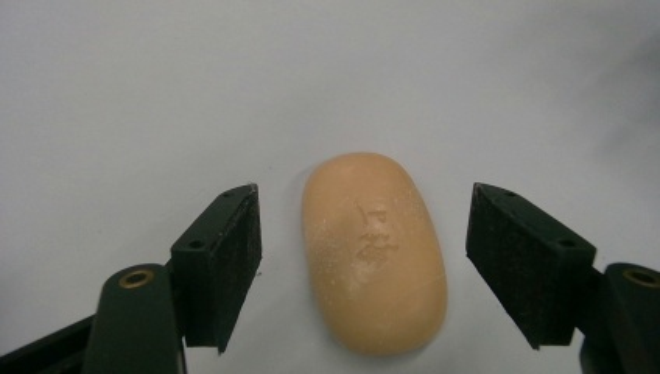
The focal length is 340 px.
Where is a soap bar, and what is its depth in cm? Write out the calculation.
Location: (375, 264)
Edges: (357, 154), (390, 353)
Size in pixels = √((390 - 357)² + (353 - 154)²) = 202 px
Physical size ≈ 8.9 cm
Depth = focal length · physical size / size in pixels = 340 · 8.9 / 202 = 15.0 cm
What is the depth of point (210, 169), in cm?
18.6
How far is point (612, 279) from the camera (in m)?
0.062
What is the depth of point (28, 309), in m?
0.150
